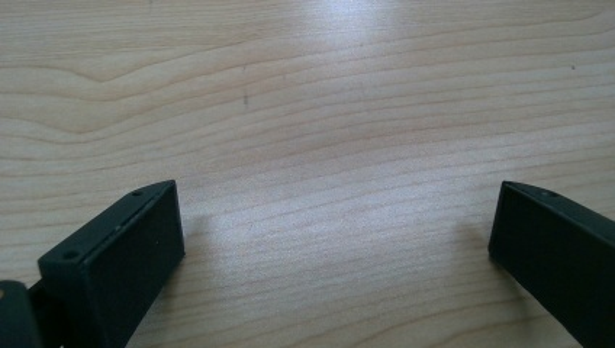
Between the surface at 518,241 and the surface at 337,166, the greater distance from the camera belongs to the surface at 337,166.
The z-distance from the camera to the surface at 231,284 is 94 millimetres.
The estimated distance from the surface at 517,45 to the surface at 398,86 is 60 millimetres.
From the viewpoint of this photo, the surface at 517,45 is 136 millimetres away.
In this photo, of the surface at 398,86 and the surface at 576,216, the one closer to the camera is the surface at 576,216.
The actual distance between the surface at 231,284 and the surface at 576,216 is close to 88 millimetres.
The distance between the lens and the surface at 132,68 is 131 millimetres.
